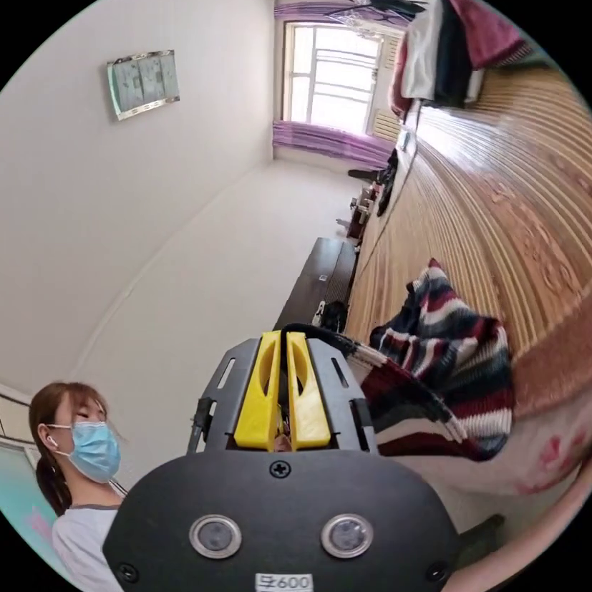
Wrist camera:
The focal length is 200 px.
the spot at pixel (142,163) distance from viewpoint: 202.3 centimetres
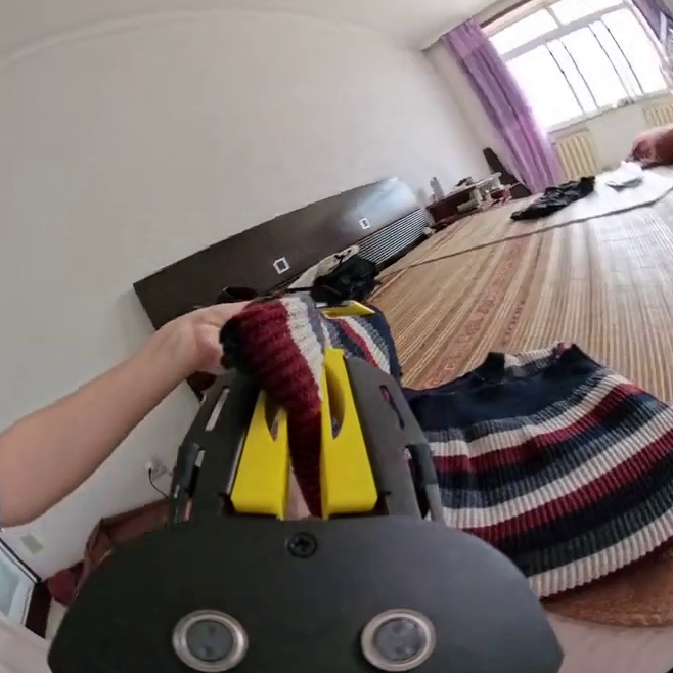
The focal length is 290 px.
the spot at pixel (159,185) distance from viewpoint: 156.1 centimetres
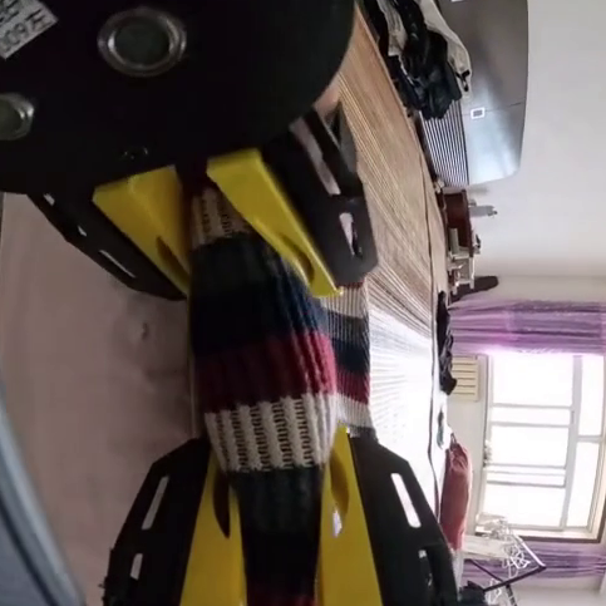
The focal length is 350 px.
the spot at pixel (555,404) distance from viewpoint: 466.2 centimetres
